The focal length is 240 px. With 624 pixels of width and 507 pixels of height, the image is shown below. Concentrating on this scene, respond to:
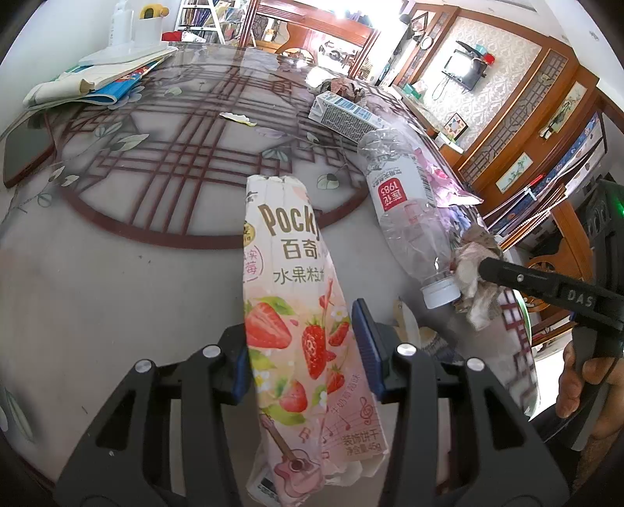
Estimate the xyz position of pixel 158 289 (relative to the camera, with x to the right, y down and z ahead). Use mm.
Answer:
(-91, 27, 121)

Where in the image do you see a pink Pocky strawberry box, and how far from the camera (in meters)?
(296,312), 0.094 meters

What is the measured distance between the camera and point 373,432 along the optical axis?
88mm

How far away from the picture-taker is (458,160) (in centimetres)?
228.9

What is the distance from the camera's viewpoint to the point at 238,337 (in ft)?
0.28

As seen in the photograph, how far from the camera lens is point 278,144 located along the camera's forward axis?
24.3 centimetres

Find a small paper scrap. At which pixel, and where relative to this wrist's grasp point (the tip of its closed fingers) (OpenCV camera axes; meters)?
(238, 117), offset (-0.086, -0.188, 0.120)

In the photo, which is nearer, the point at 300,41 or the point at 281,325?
the point at 281,325

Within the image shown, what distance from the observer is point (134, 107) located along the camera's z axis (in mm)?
205

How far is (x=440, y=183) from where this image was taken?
266mm

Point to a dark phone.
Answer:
(23, 152)

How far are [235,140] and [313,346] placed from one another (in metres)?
0.21

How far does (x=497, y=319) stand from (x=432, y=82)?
13.064ft

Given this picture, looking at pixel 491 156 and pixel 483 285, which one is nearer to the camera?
pixel 483 285

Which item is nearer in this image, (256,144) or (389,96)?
(256,144)

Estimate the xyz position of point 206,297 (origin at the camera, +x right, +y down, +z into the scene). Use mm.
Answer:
(-62, 31, 131)

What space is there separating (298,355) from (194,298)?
77 mm

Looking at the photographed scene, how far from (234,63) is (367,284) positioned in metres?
0.50

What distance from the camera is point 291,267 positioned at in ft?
0.34

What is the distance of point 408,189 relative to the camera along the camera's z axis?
184 mm
